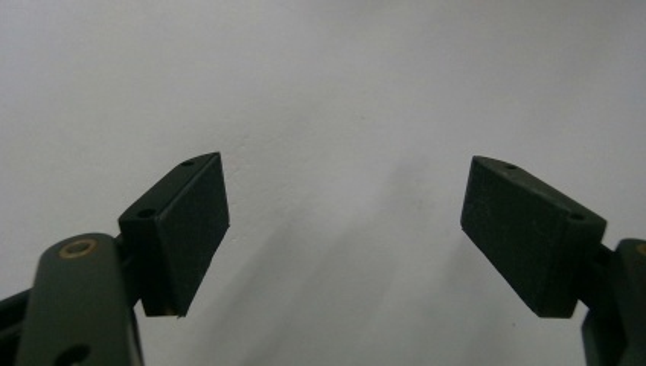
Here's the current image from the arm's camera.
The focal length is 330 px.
1. What is the range offset of the spot at (489, 52) behind the spot at (20, 276)? Reply in plain English.
The additional distance from the camera to the spot at (489, 52), beyond the spot at (20, 276), is 3.4 cm.
2. Can you see whether the spot at (448, 264) or the spot at (543, 241) is farther from the camera? Reply in plain English.
As for the spot at (448, 264) and the spot at (543, 241), the farther away is the spot at (448, 264).
3. distance camera the spot at (345, 105)
Reply in plain English.
From the lens, the spot at (345, 105) is about 15.8 cm away.
4. Guess how far the spot at (305, 139) is from the lens. Reply in plain English.
The range from the camera to the spot at (305, 139) is 15.2 cm.
5. Estimate the distance that separates the spot at (17, 138) and the spot at (489, 52). Reply in plain English.
The spot at (17, 138) and the spot at (489, 52) are 23.9 cm apart.
